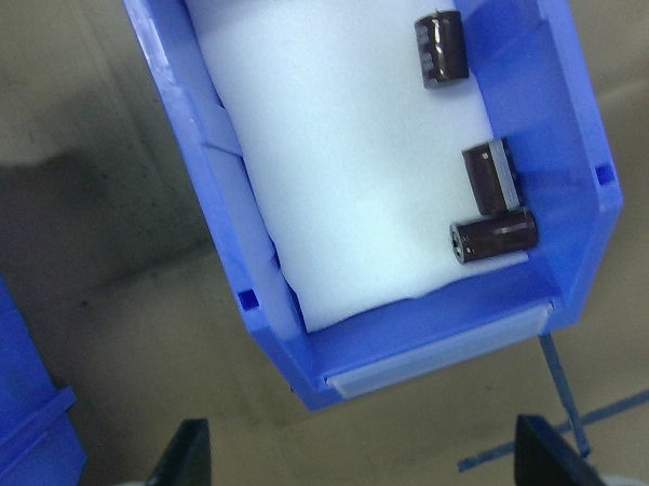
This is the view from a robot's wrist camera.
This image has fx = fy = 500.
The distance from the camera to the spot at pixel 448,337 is 0.333 meters.
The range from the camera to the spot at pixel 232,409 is 0.406 meters.
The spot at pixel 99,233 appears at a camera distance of 0.387 meters.
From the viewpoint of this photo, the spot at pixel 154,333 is 0.397 meters away.
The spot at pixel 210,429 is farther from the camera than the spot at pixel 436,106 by 0.058 meters.
